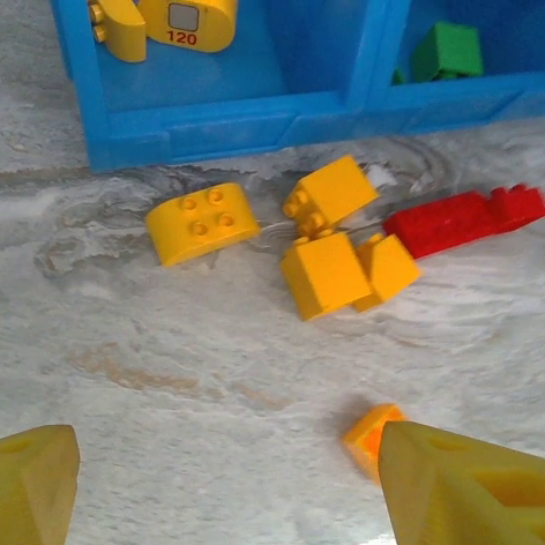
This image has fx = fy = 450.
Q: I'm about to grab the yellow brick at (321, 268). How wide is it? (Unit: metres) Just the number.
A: 0.041
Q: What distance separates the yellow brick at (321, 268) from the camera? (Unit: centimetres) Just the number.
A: 24.6
